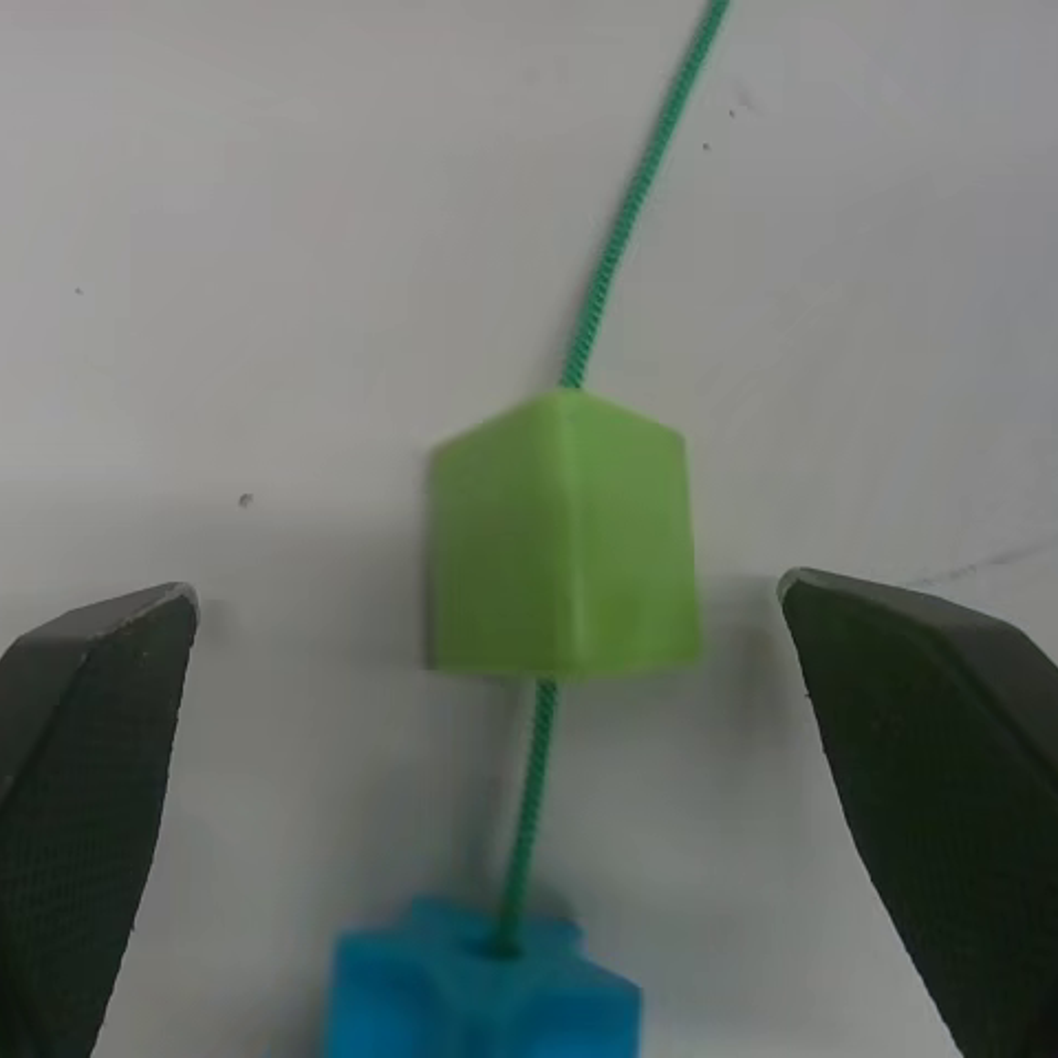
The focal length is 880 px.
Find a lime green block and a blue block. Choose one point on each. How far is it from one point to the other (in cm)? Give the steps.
Lime green block: pixel (560, 508), depth ≈ 8.5 cm
Blue block: pixel (424, 990), depth ≈ 8.3 cm
Gap across the image ≈ 4.8 cm
Depth gap = 8.5 - 8.3 = 0.2 cm
Straight-line distance = sqrt(gap across the image^2 + depth gap^2) = sqrt(4.8^2 + 0.2^2) = 4.8 cm
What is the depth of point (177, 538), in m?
0.110
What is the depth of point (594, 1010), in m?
0.083
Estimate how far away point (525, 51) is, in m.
0.114
